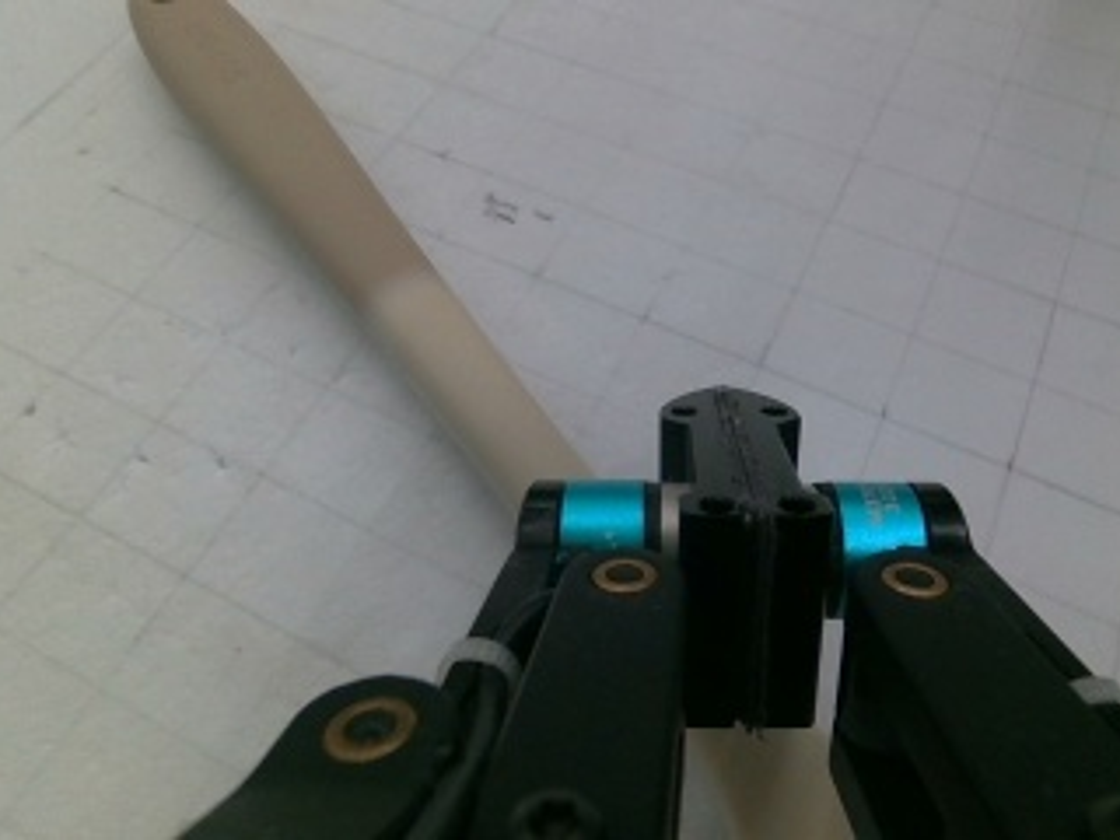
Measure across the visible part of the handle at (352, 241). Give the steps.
Physical span: about 1.7 cm
Edge pixels: (324, 265), (389, 212)
Apparent span = sqrt((389 - 324)^2 + (265 - 212)^2) = 84 px
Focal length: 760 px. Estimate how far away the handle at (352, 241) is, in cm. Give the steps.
Distance from the camera = focal length * physical span / apparent span = 760 * 1.7 / 84 = 15.4 cm
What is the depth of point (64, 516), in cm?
13.0
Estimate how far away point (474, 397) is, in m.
0.124
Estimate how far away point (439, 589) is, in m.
0.124
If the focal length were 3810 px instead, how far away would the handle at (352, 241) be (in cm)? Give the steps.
Distance from the camera = focal length * physical span / apparent span = 3810 * 1.7 / 84 = 77.1 cm
